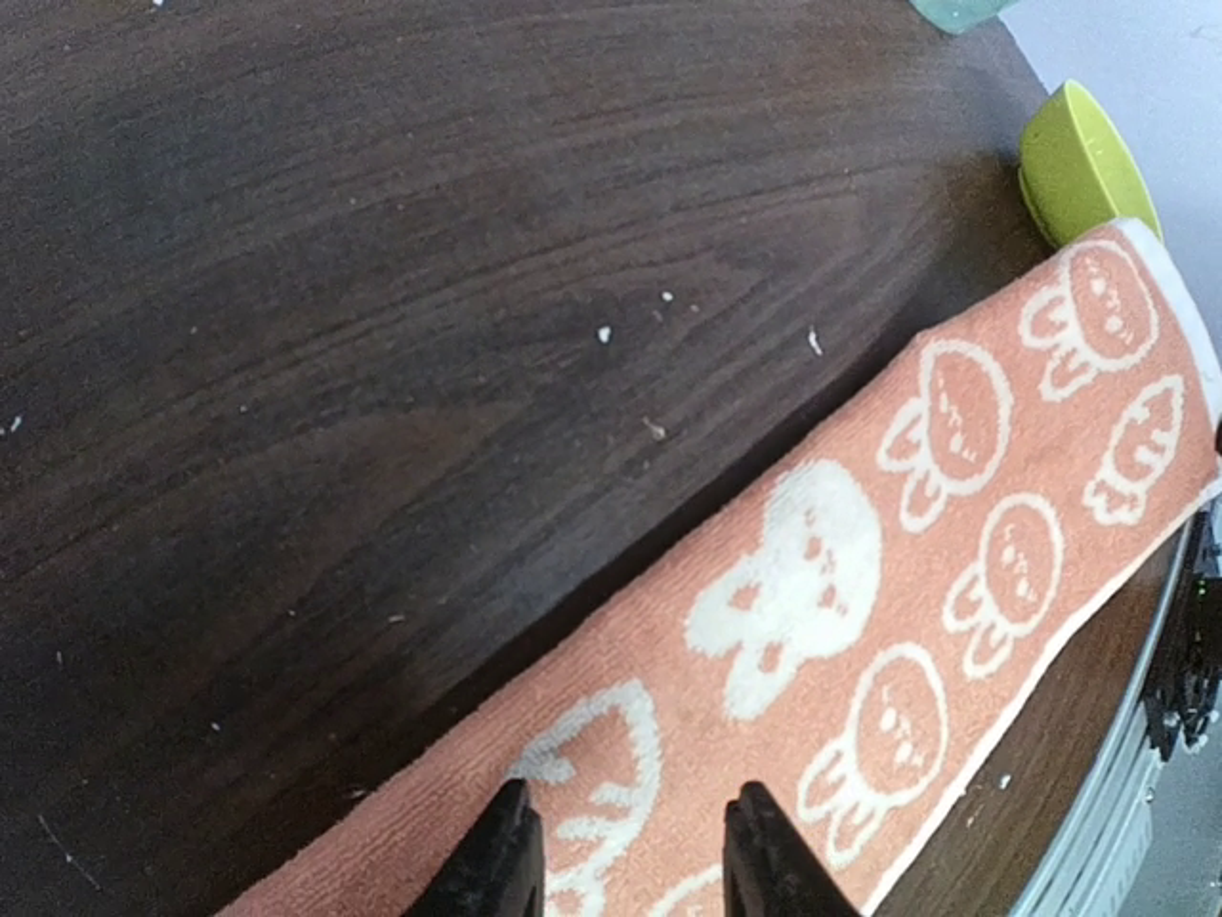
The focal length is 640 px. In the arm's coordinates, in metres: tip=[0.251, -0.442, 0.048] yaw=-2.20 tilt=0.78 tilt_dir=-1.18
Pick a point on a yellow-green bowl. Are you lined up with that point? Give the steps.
Yellow-green bowl: pixel (1079, 180)
Where the gripper would land if it went straight down: (573, 775)
Offset right in the picture ≈ 0.224 m
Offset up in the picture ≈ 0.215 m
Picture right, in the arm's axes = (cos(yaw), sin(yaw)) = (cos(-2.20), sin(-2.20)) = (-0.589, -0.808)
Picture up, in the arm's axes = (-sin(yaw), cos(yaw)) = (0.808, -0.589)
Move = offset right × picture right + offset up × picture up = 0.224 × (-0.589, -0.808) + 0.215 × (0.808, -0.589) = (0.042, -0.308) m
Goal = tip + move = (0.251, -0.442) + (0.042, -0.308) = (0.293, -0.750) m
Length of the move = √(0.042² + (-0.308)²) = 0.311 m
Lined up (within 0.02 m)? 0.311 ≥ 0.02, so no
